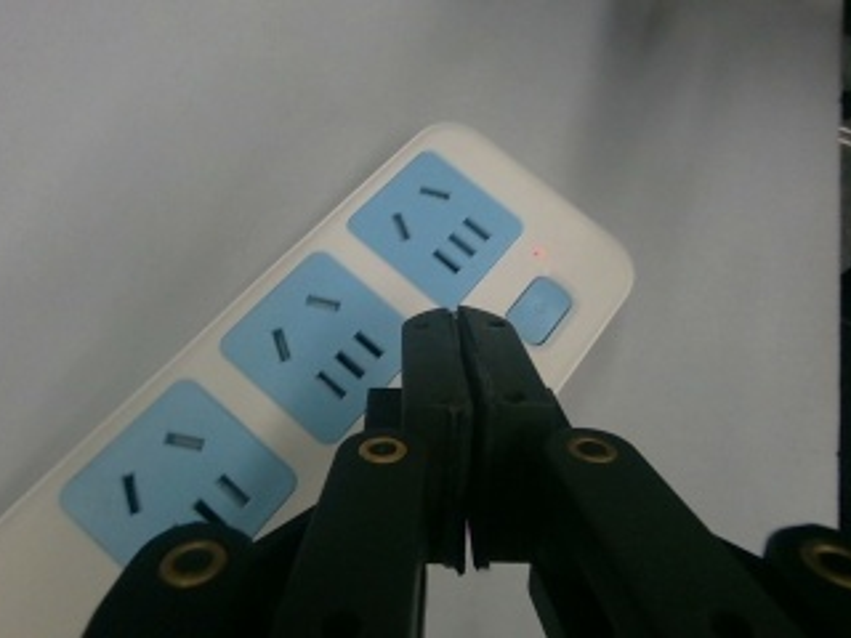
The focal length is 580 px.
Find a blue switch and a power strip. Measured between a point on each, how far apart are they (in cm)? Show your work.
Blue switch: at (541, 307), depth: about 14.1 cm
Power strip: at (450, 232), depth: about 14.4 cm
Offset across the image: about 2.9 cm
Depth offset = 14.4 - 14.1 = 0.3 cm
Total distance = sqrt(offset across the image^2 + depth offset^2) = sqrt(2.9^2 + 0.3^2) = 2.9 cm
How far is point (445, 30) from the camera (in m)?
0.208
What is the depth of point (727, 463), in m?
0.165
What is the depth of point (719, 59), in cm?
22.4
